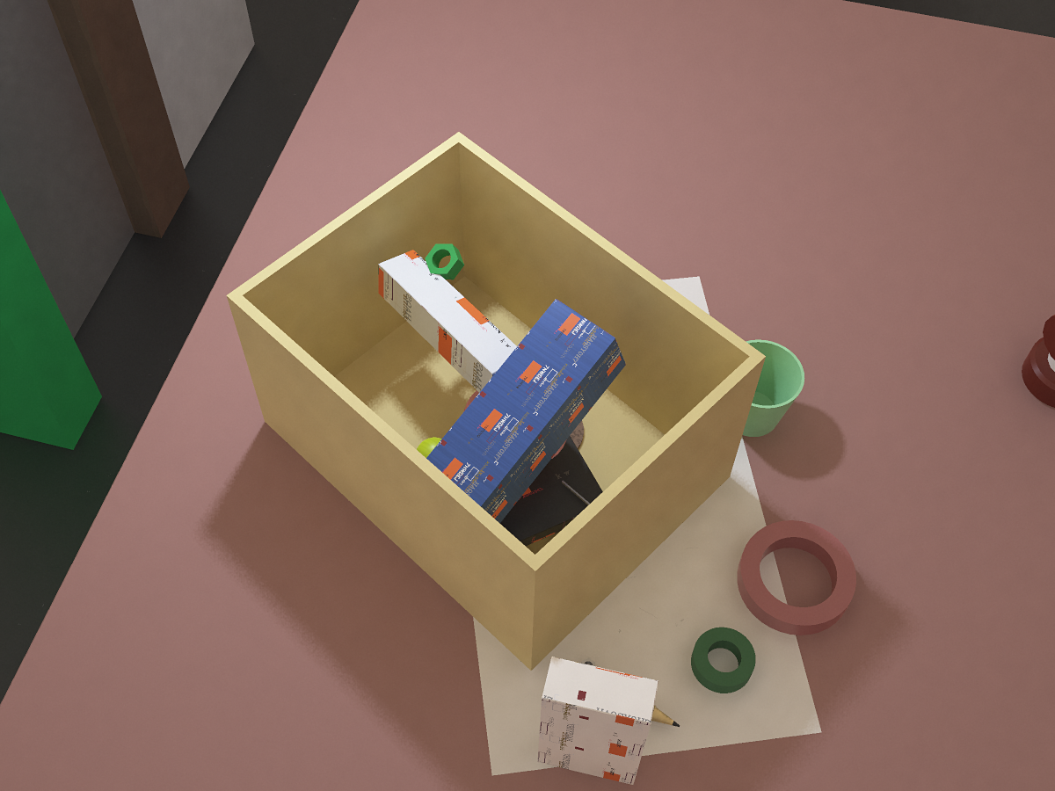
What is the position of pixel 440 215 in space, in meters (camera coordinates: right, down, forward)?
(-0.093, -0.192, 1.337)

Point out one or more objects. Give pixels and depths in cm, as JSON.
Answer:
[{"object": "nut", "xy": [439, 254], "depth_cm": 127.0}]

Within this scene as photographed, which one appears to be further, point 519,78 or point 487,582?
point 519,78

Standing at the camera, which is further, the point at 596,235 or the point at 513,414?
the point at 596,235

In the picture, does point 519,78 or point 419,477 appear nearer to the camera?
point 419,477

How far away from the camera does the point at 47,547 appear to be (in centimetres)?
229.5

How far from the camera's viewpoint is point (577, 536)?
1.040 meters

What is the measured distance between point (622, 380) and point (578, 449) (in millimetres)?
87

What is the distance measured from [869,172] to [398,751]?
91.1cm

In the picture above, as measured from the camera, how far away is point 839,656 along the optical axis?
120.9cm

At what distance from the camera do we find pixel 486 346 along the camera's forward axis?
3.899 ft

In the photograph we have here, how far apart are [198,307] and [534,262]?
146.1 centimetres

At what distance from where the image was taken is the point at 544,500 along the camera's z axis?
1250mm

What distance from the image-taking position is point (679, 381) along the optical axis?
1.251m

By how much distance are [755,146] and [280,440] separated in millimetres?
706

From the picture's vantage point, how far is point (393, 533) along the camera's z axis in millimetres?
1251

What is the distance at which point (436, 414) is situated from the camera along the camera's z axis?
1.352 meters

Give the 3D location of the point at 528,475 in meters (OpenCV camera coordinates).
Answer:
(0.001, 0.074, 1.152)
